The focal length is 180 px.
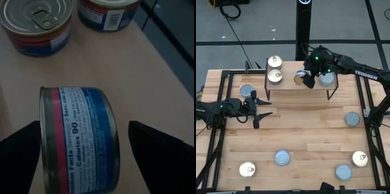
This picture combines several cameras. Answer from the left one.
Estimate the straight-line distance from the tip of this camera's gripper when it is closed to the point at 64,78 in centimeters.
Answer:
10.5

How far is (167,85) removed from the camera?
8.48 inches

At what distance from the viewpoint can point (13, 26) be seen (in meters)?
0.171

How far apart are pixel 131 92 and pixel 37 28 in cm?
12.3

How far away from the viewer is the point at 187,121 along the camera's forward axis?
0.200 meters

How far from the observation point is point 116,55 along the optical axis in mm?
223

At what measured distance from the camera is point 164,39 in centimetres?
149.8

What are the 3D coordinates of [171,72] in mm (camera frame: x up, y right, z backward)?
(29, 87, -223)

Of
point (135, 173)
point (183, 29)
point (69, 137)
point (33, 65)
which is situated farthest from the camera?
point (183, 29)

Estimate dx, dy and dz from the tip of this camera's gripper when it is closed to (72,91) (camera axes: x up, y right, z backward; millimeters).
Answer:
(22, -10, -7)

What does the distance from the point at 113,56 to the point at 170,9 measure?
1709 mm

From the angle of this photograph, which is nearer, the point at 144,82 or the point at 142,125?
the point at 142,125

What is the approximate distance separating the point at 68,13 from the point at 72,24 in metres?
0.050

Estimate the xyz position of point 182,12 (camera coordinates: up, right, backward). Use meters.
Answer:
(0.736, 0.734, -1.649)

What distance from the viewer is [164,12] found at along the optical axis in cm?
162.5

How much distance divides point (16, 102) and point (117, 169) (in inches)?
5.22

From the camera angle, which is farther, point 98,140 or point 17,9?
point 17,9

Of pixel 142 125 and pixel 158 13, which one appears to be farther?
pixel 158 13

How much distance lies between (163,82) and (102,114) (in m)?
0.134

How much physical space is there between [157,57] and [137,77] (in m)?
0.040

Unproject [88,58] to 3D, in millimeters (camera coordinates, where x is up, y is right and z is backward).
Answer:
(46, -12, -216)

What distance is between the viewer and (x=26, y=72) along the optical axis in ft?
0.650

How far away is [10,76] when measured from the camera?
0.634 ft

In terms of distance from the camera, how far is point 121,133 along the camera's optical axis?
185 mm

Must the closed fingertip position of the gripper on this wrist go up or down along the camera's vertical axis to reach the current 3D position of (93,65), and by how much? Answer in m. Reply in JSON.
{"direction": "up", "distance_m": 0.057}

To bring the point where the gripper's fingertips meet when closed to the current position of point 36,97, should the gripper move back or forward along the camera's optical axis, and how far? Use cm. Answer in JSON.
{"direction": "forward", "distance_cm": 7.8}

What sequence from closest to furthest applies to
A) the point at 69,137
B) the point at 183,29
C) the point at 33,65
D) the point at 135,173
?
1. the point at 69,137
2. the point at 135,173
3. the point at 33,65
4. the point at 183,29
